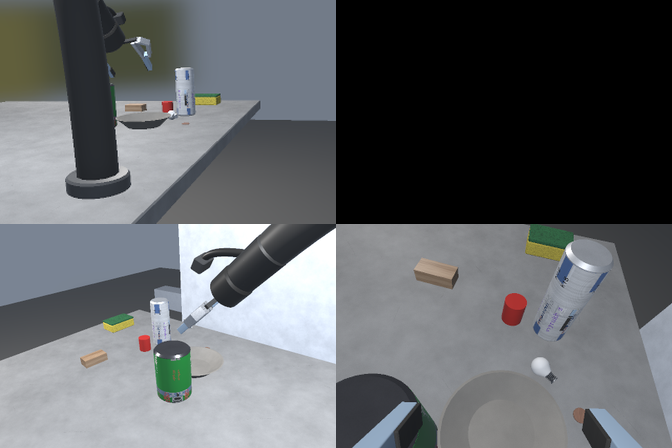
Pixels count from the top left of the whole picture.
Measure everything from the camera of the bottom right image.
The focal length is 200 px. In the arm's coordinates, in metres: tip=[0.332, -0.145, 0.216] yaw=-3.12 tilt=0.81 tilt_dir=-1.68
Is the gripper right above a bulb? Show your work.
Bulb: pixel (543, 369)
Spot straight below the gripper: (484, 443)
Gap right in the image ≈ 0.068 m
Gap up in the image ≈ 0.091 m
Image right, in the arm's axes = (cos(yaw), sin(yaw)) = (cos(-3.12), sin(-3.12)) = (-1.000, -0.022)
Image up, in the arm's axes = (-sin(yaw), cos(yaw)) = (0.022, -1.000)
Move = gap right × image right + gap up × image up = 0.068 × (-1.000, -0.022) + 0.091 × (0.022, -1.000) = (-0.066, -0.092) m
Target = tip + move = (0.332, -0.145) + (-0.066, -0.092) = (0.266, -0.237) m
Distance to move = √((-0.066)² + (-0.092)²) = 0.113 m
Lined up (within 0.02 m)? 0.113 ≥ 0.02, so no
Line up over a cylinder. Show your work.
Cylinder: pixel (513, 309)
Spot straight below the gripper: (484, 443)
Gap right in the image ≈ 0.027 m
Gap up in the image ≈ 0.173 m
Image right, in the arm's axes = (cos(yaw), sin(yaw)) = (cos(-3.12), sin(-3.12)) = (-1.000, -0.022)
Image up, in the arm's axes = (-sin(yaw), cos(yaw)) = (0.022, -1.000)
Move = gap right × image right + gap up × image up = 0.027 × (-1.000, -0.022) + 0.173 × (0.022, -1.000) = (-0.023, -0.174) m
Target = tip + move = (0.332, -0.145) + (-0.023, -0.174) = (0.309, -0.319) m
Distance to move = √((-0.023)² + (-0.174)²) = 0.176 m
Lined up to begin with (within 0.02 m)? 0.176 ≥ 0.02, so no
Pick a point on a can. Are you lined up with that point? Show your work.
Can: pixel (354, 419)
Spot straight below the gripper: (484, 443)
Gap right in the image ≈ -0.089 m
Gap up in the image ≈ -0.001 m
Image right, in the arm's axes = (cos(yaw), sin(yaw)) = (cos(-3.12), sin(-3.12)) = (-1.000, -0.022)
Image up, in the arm's axes = (-sin(yaw), cos(yaw)) = (0.022, -1.000)
Move = gap right × image right + gap up × image up = -0.089 × (-1.000, -0.022) + (-0.001) × (0.022, -1.000) = (0.089, 0.003) m
Target = tip + move = (0.332, -0.145) + (0.089, 0.003) = (0.421, -0.142) m
Distance to move = √(0.089² + 0.003²) = 0.089 m
Lined up (within 0.02 m)? 0.089 ≥ 0.02, so no
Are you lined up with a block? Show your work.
Block: pixel (436, 273)
Spot straight below the gripper: (484, 443)
Gap right in the image ≈ -0.097 m
Gap up in the image ≈ 0.245 m
Image right, in the arm's axes = (cos(yaw), sin(yaw)) = (cos(-3.12), sin(-3.12)) = (-1.000, -0.022)
Image up, in the arm's axes = (-sin(yaw), cos(yaw)) = (0.022, -1.000)
Move = gap right × image right + gap up × image up = -0.097 × (-1.000, -0.022) + 0.245 × (0.022, -1.000) = (0.102, -0.243) m
Target = tip + move = (0.332, -0.145) + (0.102, -0.243) = (0.434, -0.388) m
Distance to move = √(0.102² + (-0.243)²) = 0.264 m
Lined up (within 0.02 m)? 0.264 ≥ 0.02, so no
